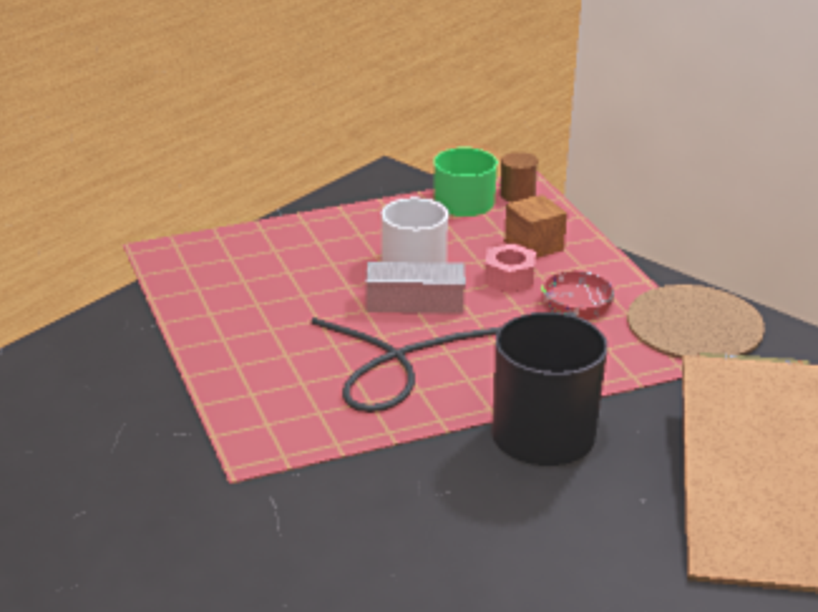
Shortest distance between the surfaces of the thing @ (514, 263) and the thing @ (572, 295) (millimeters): 12
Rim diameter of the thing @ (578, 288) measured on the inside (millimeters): 52
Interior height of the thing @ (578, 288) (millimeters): 10
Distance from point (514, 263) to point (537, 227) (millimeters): 35
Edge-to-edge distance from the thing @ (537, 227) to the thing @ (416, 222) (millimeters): 58
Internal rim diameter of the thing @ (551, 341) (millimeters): 69
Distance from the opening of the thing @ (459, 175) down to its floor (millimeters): 37
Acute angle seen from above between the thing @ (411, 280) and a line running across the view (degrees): 1
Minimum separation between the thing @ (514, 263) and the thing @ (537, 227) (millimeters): 14
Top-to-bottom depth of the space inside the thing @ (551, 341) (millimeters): 71
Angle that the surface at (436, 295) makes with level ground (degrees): 89
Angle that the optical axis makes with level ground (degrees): 32
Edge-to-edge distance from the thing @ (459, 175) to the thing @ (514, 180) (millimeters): 7
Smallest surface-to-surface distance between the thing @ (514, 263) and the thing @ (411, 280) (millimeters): 23
